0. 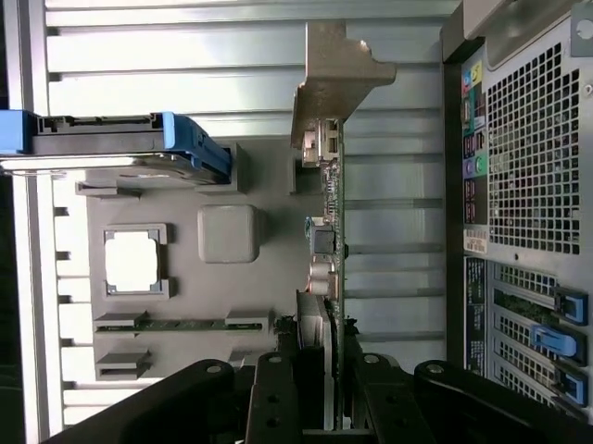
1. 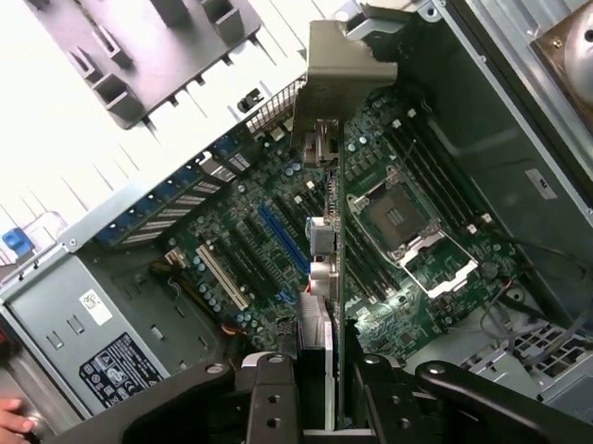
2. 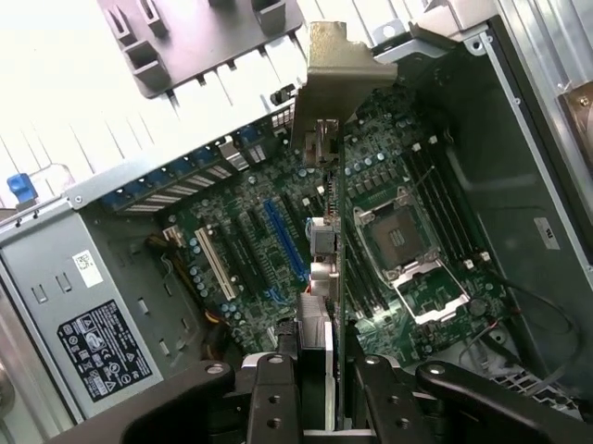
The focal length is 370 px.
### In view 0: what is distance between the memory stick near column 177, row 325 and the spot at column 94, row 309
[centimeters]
8.1 cm

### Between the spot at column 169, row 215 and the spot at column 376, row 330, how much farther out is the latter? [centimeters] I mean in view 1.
6.0 cm

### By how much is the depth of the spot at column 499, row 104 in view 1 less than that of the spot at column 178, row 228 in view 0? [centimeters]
4.5 cm

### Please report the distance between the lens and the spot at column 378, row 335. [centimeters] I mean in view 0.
32.3 cm

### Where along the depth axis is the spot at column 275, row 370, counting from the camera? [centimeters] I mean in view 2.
10.1 cm

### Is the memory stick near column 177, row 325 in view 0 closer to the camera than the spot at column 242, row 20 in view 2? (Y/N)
Y

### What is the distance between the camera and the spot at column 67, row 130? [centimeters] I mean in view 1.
43.1 cm

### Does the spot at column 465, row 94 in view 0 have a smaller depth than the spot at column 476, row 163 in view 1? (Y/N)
Y

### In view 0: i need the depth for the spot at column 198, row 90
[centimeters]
32.0 cm

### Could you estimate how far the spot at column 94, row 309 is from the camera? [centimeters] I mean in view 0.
32.1 cm

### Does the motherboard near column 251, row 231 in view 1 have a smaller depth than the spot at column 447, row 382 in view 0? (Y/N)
N

